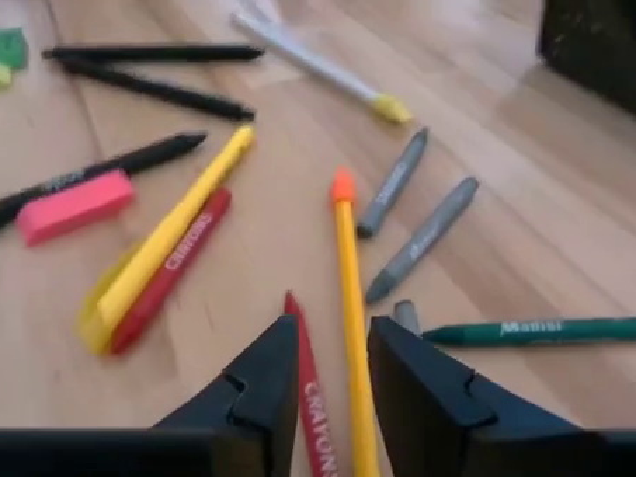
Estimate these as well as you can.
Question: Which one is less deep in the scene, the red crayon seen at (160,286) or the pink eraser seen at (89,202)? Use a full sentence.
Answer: Between the red crayon seen at (160,286) and the pink eraser seen at (89,202), the lens is nearest to the red crayon.

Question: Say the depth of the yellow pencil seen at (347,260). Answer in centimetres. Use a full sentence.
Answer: From where the picture was taken, the yellow pencil seen at (347,260) is about 18.1 centimetres away.

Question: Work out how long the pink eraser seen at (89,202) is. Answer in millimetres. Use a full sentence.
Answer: The estimate for the length of the pink eraser seen at (89,202) is 50 millimetres.

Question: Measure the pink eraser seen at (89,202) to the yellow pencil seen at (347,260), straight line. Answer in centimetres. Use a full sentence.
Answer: The direct distance between the pink eraser seen at (89,202) and the yellow pencil seen at (347,260) works out to 11.6 centimetres.

